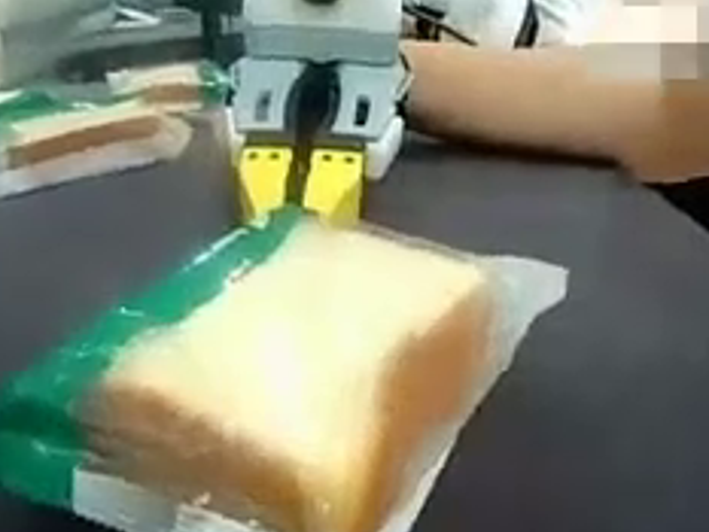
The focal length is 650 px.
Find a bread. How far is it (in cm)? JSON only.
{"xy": [287, 405], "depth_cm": 13.2}
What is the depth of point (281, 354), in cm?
14.7
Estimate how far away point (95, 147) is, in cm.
40.0
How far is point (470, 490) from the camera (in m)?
0.153
